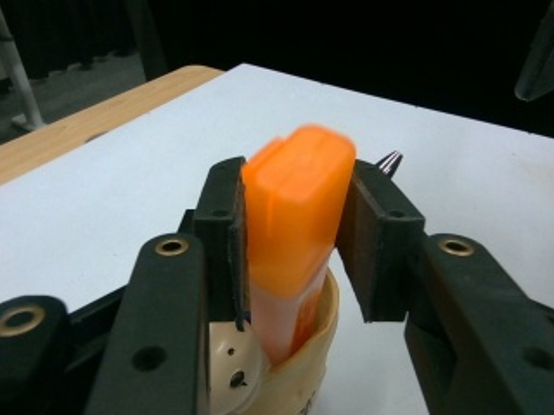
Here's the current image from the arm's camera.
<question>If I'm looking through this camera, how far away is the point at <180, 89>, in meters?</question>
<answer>0.509 m</answer>
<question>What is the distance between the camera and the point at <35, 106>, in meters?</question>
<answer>1.542 m</answer>
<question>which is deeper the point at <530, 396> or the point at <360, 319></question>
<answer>the point at <360, 319></answer>
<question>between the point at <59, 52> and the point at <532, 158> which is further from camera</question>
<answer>the point at <59, 52></answer>
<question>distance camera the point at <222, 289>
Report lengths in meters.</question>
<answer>0.082 m</answer>
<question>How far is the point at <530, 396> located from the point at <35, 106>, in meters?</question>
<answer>1.880 m</answer>
